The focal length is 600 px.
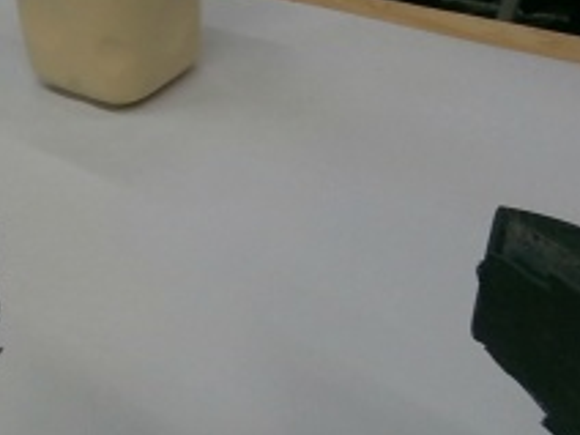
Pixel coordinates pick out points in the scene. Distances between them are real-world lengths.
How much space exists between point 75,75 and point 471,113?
21.3 centimetres

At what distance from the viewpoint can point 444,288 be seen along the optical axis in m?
0.235

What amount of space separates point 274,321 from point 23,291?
0.095 meters

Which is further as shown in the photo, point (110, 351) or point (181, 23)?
point (181, 23)

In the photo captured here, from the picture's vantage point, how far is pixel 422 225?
0.262 meters

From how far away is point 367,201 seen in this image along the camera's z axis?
27.2 cm

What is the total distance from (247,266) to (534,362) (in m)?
0.153

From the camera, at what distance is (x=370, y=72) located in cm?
37.0

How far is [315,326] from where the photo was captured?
8.45 inches

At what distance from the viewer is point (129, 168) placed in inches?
10.89

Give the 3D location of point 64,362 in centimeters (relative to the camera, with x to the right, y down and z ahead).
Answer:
(-7.5, 4.9, 19.0)

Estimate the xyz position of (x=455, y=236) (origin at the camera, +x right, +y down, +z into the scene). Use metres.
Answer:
(0.065, 0.008, 0.259)

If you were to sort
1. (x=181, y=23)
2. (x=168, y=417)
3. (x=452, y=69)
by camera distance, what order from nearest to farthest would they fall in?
(x=168, y=417) < (x=181, y=23) < (x=452, y=69)

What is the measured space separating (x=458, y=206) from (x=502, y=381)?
89 millimetres

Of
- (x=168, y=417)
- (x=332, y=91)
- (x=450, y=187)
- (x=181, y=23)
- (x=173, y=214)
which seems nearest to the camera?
(x=168, y=417)

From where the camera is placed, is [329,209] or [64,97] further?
[64,97]

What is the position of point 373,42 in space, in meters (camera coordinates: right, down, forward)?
(0.053, -0.115, 0.406)

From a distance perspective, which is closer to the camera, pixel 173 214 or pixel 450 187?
pixel 173 214

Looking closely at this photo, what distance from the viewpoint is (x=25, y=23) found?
0.299 m

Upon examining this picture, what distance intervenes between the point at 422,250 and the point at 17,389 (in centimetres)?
16.1

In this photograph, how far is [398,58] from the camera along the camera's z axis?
0.388m

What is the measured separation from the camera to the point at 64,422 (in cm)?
17.4

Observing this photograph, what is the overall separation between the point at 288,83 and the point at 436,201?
0.404 ft
